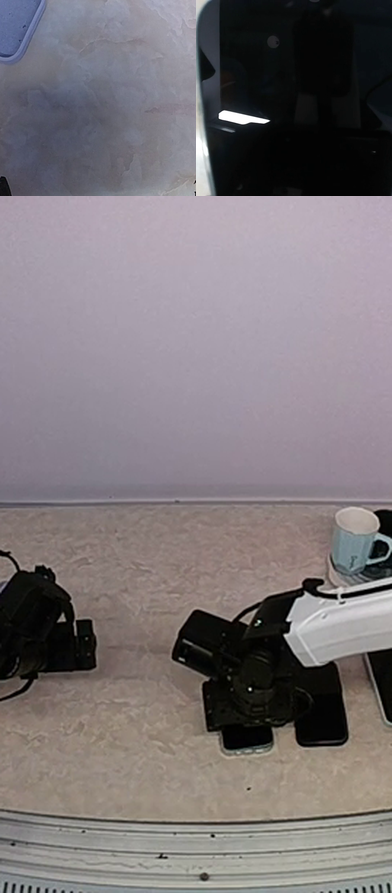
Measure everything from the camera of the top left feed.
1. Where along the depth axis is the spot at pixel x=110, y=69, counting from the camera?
about 18.7 centimetres
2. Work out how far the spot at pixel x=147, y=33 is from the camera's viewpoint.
about 20.0 centimetres
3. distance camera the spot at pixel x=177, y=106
about 18.7 centimetres
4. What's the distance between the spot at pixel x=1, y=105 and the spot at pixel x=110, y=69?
about 9.5 centimetres
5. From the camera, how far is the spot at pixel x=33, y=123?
about 16.9 centimetres
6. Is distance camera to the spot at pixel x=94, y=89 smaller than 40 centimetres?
yes
